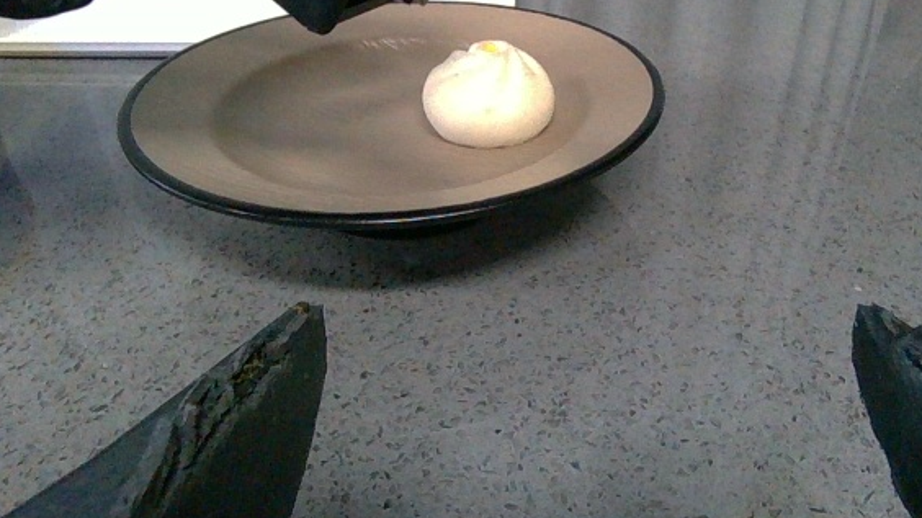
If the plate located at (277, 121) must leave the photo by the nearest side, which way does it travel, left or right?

left

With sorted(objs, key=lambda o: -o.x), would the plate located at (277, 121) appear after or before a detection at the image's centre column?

after

